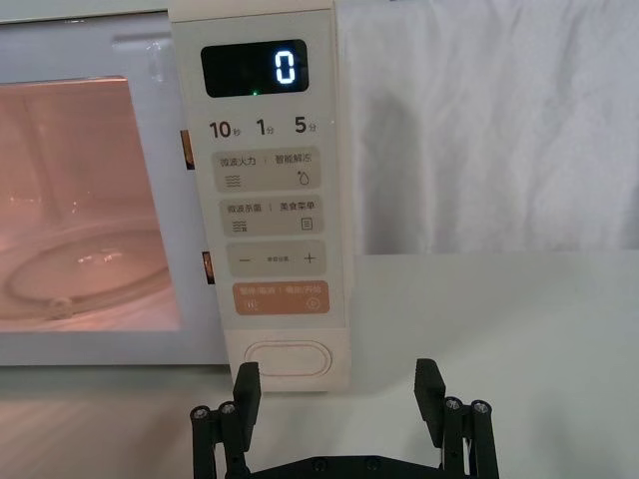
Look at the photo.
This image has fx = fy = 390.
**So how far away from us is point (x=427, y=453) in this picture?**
9.4 in

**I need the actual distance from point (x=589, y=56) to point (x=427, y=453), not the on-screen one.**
19.7 in

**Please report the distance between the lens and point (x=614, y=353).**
12.2 in

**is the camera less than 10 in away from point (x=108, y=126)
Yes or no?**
no

